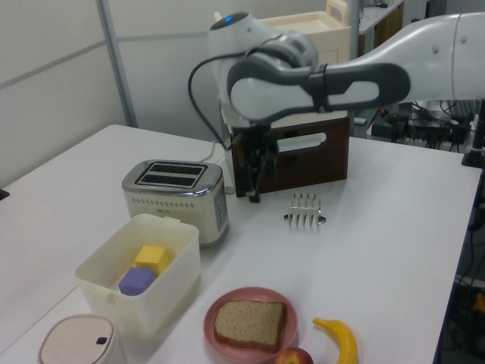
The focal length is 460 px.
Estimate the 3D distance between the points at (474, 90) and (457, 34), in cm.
7.3
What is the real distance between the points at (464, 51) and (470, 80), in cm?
3.6
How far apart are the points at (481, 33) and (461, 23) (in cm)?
3.0
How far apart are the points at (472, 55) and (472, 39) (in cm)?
2.0
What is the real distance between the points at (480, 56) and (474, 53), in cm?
0.8
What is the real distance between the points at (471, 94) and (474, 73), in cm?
3.5
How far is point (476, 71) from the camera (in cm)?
55.9
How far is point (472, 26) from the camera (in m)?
0.557
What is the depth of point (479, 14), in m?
0.569
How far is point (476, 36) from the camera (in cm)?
55.2
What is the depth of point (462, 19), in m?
0.571
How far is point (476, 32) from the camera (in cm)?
55.3
